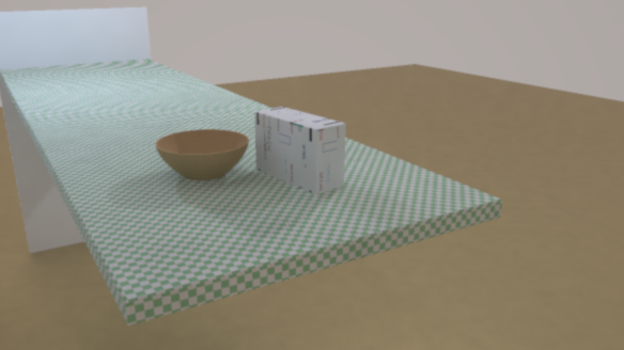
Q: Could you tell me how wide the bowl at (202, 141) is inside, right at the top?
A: Roughly 5.6 inches
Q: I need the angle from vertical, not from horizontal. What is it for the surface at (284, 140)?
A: Roughly 0°
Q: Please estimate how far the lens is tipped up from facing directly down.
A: Roughly 71°
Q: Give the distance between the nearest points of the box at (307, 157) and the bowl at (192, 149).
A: Roughly 0.4 inches
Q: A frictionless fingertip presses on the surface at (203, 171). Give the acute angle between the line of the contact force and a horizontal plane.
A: Roughly 41°
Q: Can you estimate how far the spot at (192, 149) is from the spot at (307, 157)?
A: Roughly 9.2 inches
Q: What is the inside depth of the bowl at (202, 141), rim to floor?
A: Roughly 1.8 inches
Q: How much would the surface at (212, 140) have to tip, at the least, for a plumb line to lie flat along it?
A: Roughly 28°
